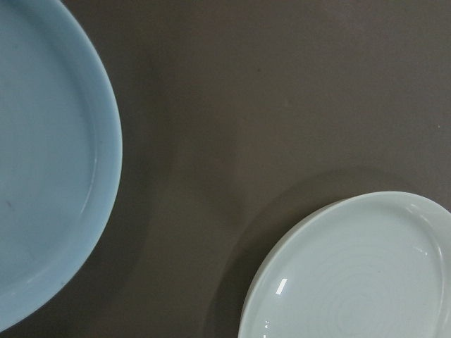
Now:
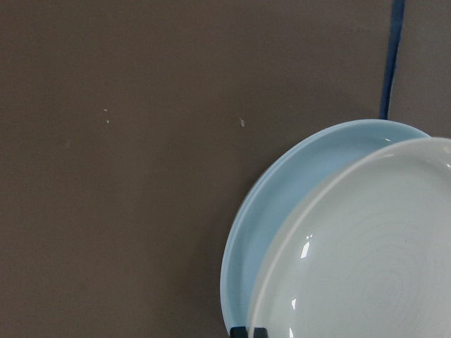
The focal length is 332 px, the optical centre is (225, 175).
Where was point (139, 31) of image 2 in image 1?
out of view
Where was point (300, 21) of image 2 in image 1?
out of view
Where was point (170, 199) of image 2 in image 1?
out of view
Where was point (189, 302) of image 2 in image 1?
out of view
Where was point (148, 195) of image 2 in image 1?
out of view
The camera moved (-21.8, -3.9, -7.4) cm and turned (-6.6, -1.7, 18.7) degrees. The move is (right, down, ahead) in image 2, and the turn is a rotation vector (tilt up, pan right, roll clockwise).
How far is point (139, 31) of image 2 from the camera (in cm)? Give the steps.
Same point in image 1: out of view, so can't triangulate
Estimated depth ≈ 17.4 cm
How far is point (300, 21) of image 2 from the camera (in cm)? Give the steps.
Same point in image 1: out of view, so can't triangulate
Estimated depth ≈ 20.1 cm
